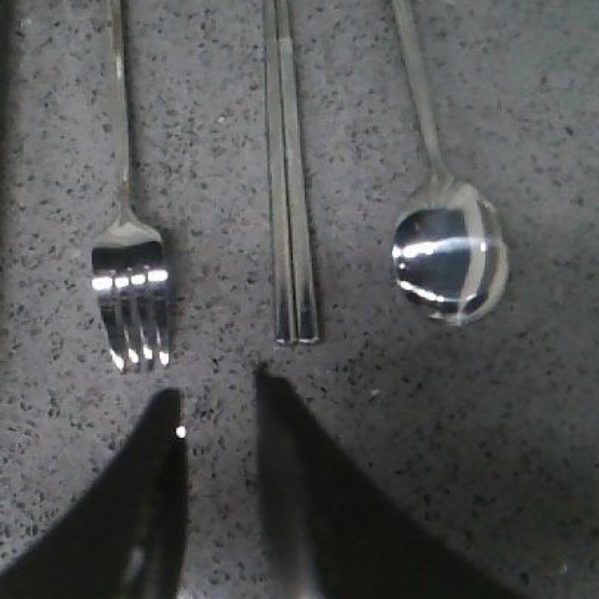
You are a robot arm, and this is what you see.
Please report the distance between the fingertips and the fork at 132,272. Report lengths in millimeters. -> 125 millimeters
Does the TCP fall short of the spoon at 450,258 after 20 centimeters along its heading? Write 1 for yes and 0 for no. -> 0
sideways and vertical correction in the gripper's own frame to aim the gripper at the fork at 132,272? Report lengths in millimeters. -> left: 29 millimeters and down: 23 millimeters
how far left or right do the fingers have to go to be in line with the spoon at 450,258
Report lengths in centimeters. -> right: 7 centimeters
